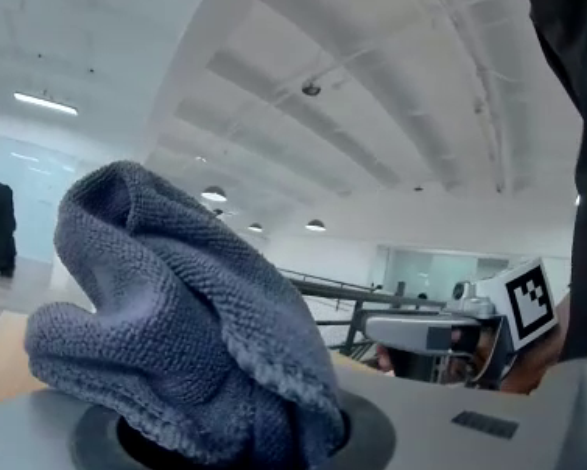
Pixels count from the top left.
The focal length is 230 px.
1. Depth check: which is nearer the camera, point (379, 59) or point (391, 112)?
point (379, 59)
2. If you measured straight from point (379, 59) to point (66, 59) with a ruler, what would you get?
4.52m
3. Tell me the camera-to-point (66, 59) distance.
2.05m
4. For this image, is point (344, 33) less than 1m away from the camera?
no
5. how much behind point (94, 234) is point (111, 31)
1.80m
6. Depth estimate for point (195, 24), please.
0.86m
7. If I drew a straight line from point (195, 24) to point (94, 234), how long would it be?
1.37m
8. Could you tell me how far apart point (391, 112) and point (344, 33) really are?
1.38m
